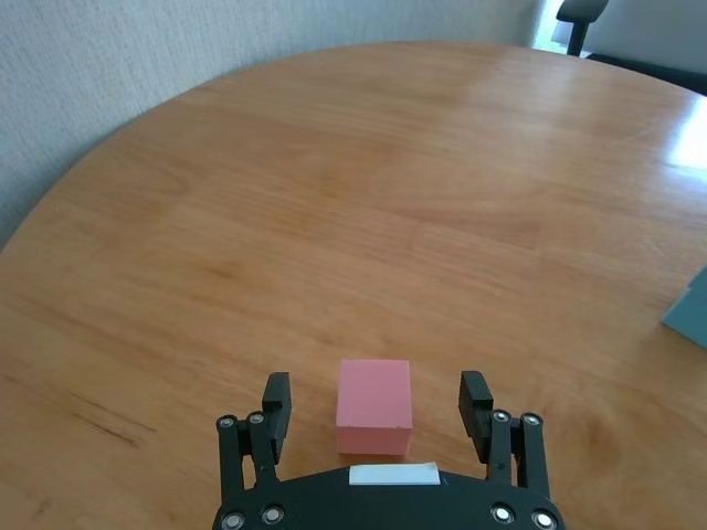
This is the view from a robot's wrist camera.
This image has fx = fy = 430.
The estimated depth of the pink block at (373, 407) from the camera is 0.17 m.
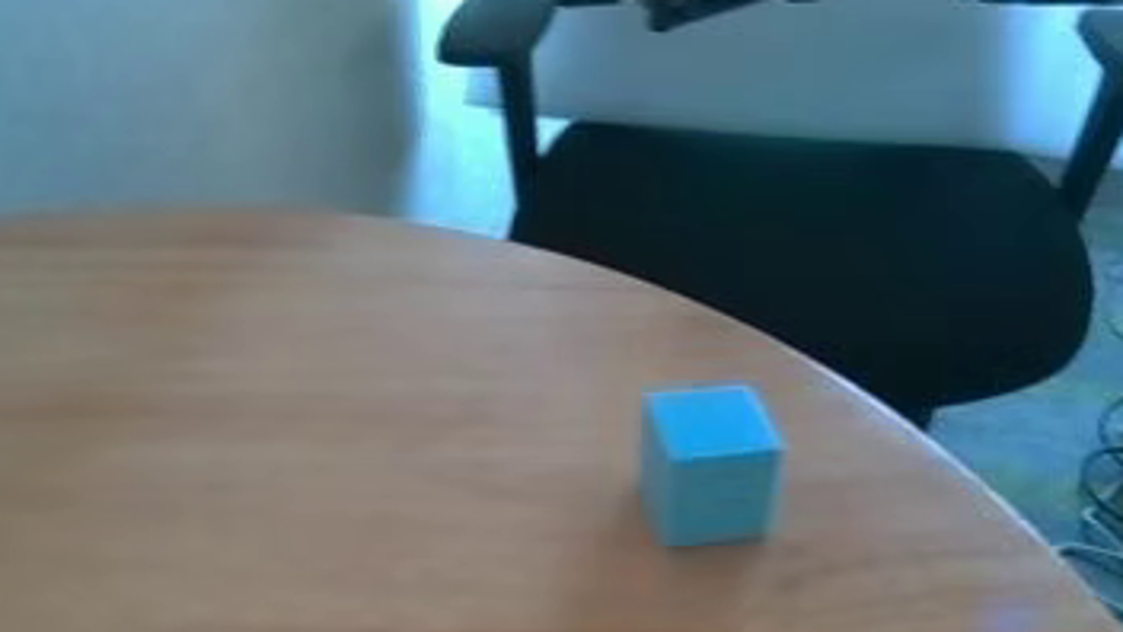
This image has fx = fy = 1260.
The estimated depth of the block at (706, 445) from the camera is 0.32 m.
